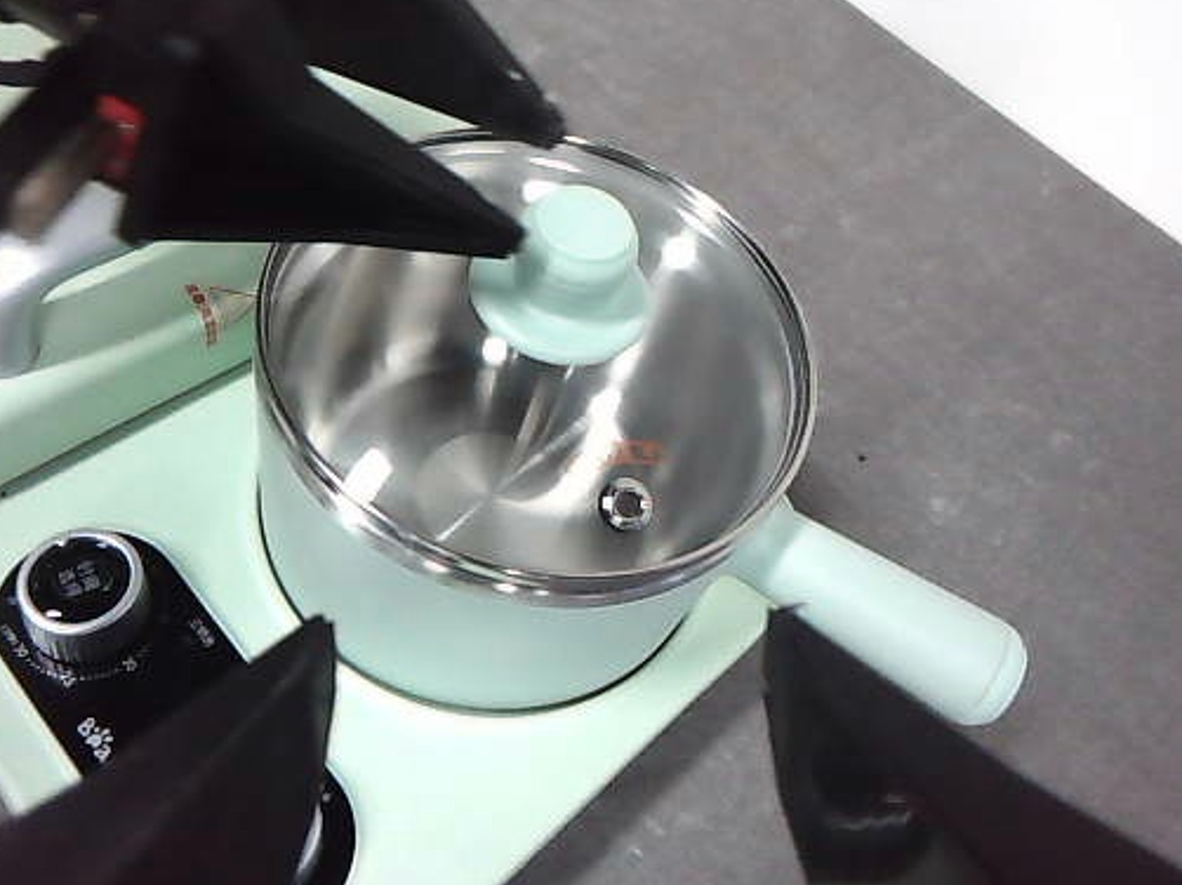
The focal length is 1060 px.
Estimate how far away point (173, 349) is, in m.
0.342
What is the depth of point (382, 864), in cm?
29.1
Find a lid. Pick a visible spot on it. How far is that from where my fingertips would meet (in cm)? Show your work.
Where the fingertips would meet: at (557, 649), depth ~ 12.3 cm
Lid: at (559, 422), depth ~ 32.2 cm
Forward = object depth - fingertip depth = 32.2 - 12.3 = 19.9 cm
Right of the fingertips ~ 0.2 cm
Down from the fingertips ~ -2.1 cm
Straight-line distance = sqrt(forward**2 + right**2 + down**2) = sqrt(19.9**2 + 0.2**2 + (-2.1)**2) = 20.0 cm
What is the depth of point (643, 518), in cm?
29.9
